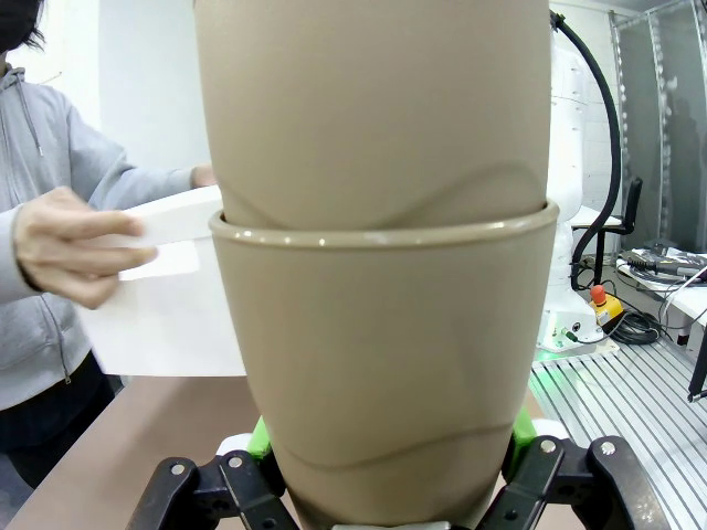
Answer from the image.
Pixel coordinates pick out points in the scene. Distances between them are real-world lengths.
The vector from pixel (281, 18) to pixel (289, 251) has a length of 37 mm.
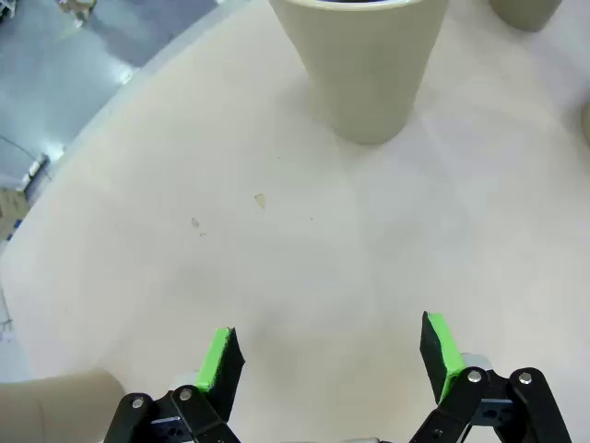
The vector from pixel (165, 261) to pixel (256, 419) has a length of 152 mm.
